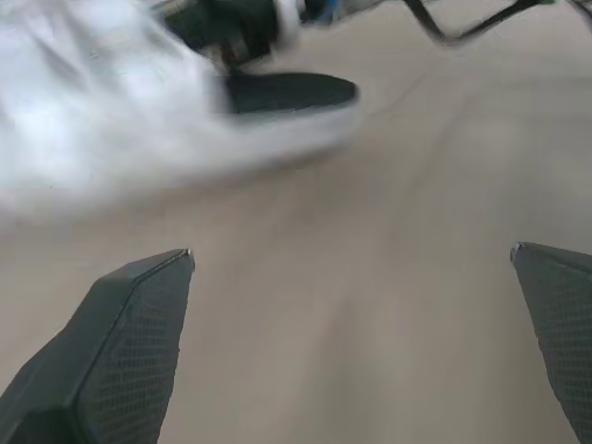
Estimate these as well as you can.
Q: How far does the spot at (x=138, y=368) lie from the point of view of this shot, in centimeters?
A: 7.0 centimeters, roughly.
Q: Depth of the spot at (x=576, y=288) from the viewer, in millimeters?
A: Roughly 75 millimeters from the viewpoint.
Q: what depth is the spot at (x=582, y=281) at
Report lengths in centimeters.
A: About 7.3 centimeters.
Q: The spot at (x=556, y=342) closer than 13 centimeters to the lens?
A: yes
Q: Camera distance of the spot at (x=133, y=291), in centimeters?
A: Roughly 7.2 centimeters from the viewpoint.
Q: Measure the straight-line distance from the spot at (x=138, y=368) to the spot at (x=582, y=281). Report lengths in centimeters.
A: 7.3 centimeters or so.
